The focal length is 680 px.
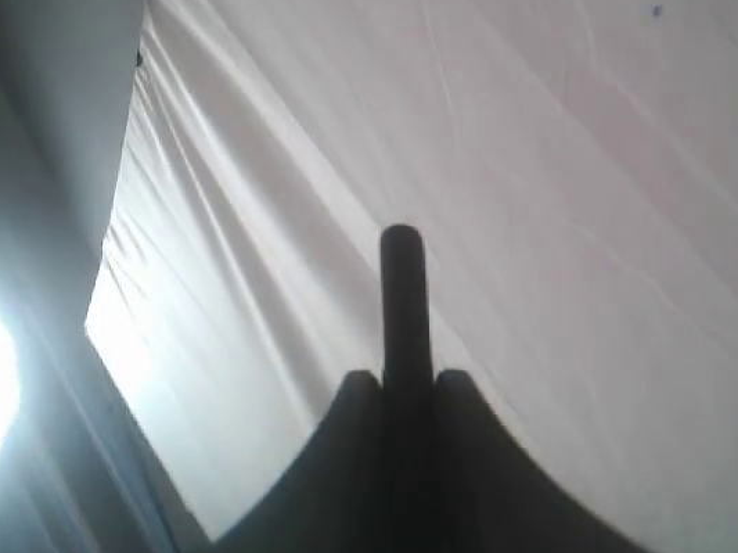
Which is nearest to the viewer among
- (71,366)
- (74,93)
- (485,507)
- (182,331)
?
(485,507)

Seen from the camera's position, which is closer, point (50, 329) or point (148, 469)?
point (148, 469)

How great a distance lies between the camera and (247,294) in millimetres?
1113

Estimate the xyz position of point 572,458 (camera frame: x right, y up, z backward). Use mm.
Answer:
(194, -172, -656)

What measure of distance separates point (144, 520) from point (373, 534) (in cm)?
305.2

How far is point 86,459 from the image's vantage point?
3179mm

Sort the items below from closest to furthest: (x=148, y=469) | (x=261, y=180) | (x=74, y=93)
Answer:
(x=261, y=180) → (x=74, y=93) → (x=148, y=469)

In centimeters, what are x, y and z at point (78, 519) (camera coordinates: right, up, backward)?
(-141.0, -117.3, -347.0)

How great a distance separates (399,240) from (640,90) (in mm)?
388

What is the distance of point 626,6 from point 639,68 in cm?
4.1

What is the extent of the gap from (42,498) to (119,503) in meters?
0.758

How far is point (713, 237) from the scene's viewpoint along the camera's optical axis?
45.4 cm

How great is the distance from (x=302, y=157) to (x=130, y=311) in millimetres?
1061

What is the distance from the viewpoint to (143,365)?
1832 mm

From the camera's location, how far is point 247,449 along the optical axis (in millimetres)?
1428

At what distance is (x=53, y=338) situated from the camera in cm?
317.1

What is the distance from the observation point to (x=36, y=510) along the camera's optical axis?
141.85 inches

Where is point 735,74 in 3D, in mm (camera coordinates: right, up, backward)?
(221, 122, -400)

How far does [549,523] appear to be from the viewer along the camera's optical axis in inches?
2.85

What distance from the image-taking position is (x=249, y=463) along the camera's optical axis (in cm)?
144.3

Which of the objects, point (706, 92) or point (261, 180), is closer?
point (706, 92)

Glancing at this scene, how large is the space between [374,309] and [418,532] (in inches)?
28.46

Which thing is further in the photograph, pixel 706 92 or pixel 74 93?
pixel 74 93
